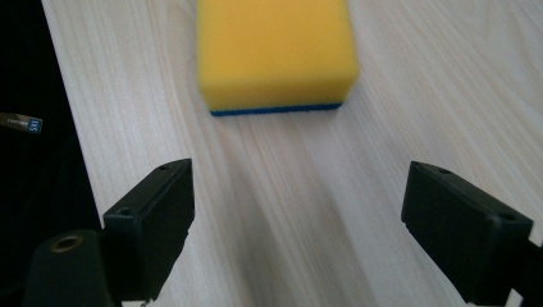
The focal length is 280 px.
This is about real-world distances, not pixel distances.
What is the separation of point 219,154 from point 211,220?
0.033 metres

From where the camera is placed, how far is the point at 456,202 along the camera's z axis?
0.071m

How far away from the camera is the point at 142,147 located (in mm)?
142

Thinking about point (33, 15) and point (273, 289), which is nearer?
point (273, 289)

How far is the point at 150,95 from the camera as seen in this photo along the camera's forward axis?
0.490 ft

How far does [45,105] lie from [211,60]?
0.748 ft

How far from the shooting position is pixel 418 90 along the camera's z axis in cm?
15.3

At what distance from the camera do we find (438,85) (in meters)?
0.154

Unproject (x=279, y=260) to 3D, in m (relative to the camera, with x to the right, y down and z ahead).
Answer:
(0.004, 0.050, 0.130)

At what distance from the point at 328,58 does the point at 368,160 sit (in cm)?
5.6

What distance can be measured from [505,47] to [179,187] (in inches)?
7.64

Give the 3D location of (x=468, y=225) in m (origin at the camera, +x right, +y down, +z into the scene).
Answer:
(0.048, 0.018, 0.067)

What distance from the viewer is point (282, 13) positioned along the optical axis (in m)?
0.124

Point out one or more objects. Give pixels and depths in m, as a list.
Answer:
- sponge [275,51]: 0.120 m

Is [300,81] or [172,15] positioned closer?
[300,81]

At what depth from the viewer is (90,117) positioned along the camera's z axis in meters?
0.146

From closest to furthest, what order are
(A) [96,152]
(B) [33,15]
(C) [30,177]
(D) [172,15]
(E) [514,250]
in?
(E) [514,250] → (A) [96,152] → (D) [172,15] → (C) [30,177] → (B) [33,15]

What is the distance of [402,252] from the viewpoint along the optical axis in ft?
0.432
